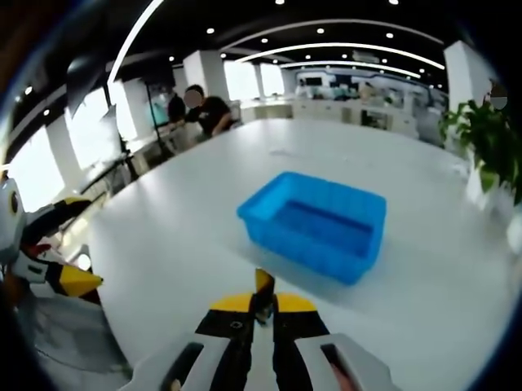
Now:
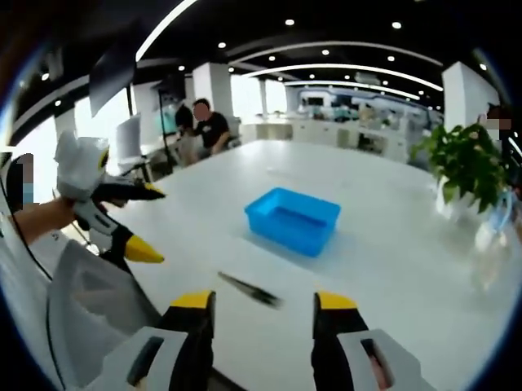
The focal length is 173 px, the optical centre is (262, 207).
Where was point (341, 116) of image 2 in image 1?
[341, 96]
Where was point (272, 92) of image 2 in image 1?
[267, 75]
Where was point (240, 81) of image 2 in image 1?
[233, 66]
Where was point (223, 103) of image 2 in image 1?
[218, 88]
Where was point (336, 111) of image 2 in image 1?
[335, 90]
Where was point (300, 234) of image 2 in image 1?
[336, 254]
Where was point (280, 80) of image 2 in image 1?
[275, 62]
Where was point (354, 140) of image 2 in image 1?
[357, 118]
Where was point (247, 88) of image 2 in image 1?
[242, 73]
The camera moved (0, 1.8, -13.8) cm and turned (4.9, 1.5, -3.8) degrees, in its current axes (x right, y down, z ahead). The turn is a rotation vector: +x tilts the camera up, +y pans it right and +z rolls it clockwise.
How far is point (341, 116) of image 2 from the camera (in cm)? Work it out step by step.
Match in image 1: (341, 96)
Lens distortion: too large to triangulate
Depth by eye: about 412.4 cm
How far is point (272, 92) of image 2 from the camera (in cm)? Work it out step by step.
Match in image 1: (267, 75)
Lens distortion: too large to triangulate
Depth by eye: about 469.1 cm
